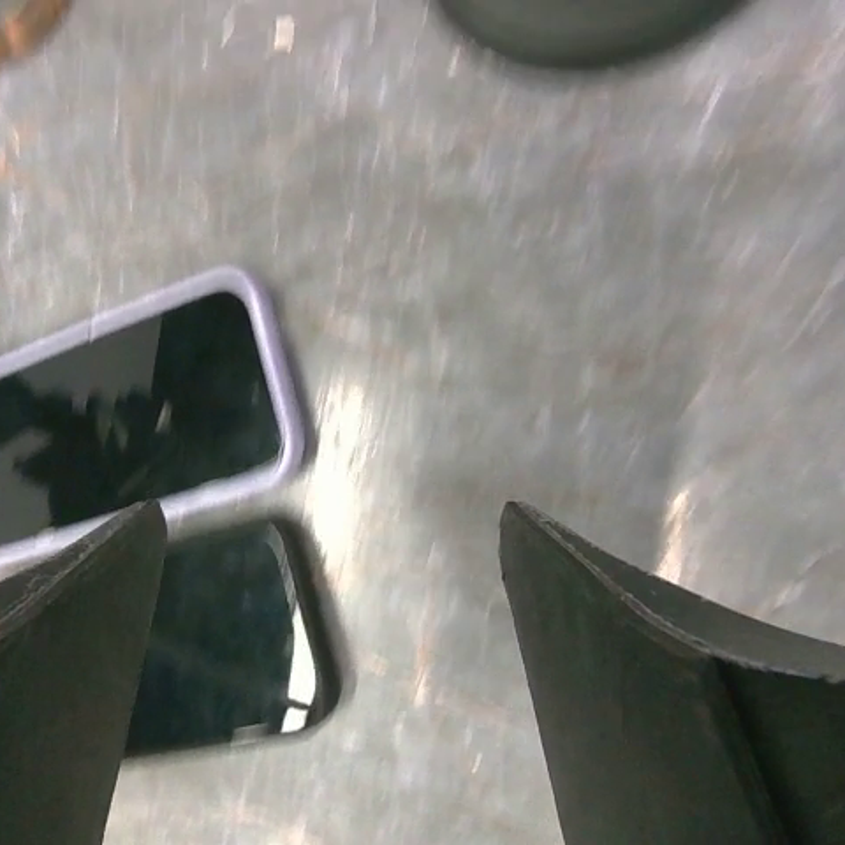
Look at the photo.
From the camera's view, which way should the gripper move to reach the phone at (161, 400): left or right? left
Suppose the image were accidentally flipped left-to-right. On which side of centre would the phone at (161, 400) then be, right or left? right
